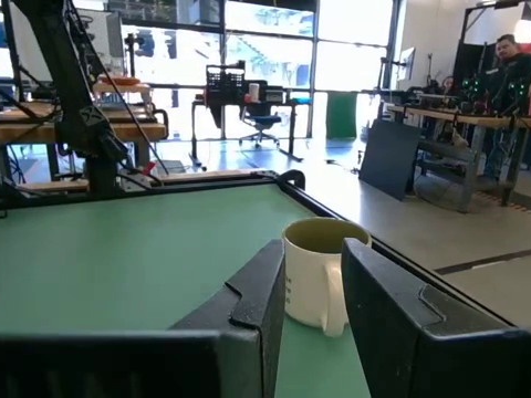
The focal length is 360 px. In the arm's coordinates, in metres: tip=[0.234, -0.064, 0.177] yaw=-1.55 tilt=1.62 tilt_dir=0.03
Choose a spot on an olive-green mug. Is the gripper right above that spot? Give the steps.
Olive-green mug: pixel (321, 271)
Spot straight below the gripper: below the image
Offset right in the image ≈ 0.029 m
Offset up in the image ≈ 0.214 m
Image right, in the arm's axes = (cos(yaw), sin(yaw)) = (cos(-1.55), sin(-1.55)) = (0.021, -1.000)
Image up, in the arm's axes = (-sin(yaw), cos(yaw)) = (1.000, 0.021)
Move = offset right × image right + offset up × image up = 0.029 × (0.021, -1.000) + 0.214 × (1.000, 0.021) = (0.215, -0.025) m
New position = tip + move = (0.234, -0.064) + (0.215, -0.025) = (0.449, -0.089) m
Length of the move = √(0.215² + (-0.025)²) = 0.216 m
Lined up (within 0.02 m)? 0.216 ≥ 0.02, so no
